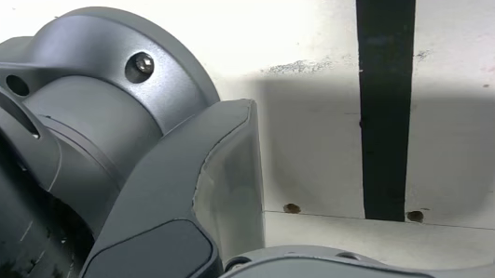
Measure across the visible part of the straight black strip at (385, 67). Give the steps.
True size ~ 2.0 cm
Edges: (359, 67), (412, 67)
Size in the image = 412 - 359 = 53 px
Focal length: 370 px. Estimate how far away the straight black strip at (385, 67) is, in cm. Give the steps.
Depth = focal length * true size / size in the image = 370 * 2.0 / 53 = 14.0 cm
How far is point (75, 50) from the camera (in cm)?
15.4
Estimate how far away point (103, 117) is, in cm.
14.3
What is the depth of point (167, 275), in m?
0.065
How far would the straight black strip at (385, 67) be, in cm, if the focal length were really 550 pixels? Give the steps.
Depth = focal length * true size / size in the image = 550 * 2.0 / 53 = 20.8 cm
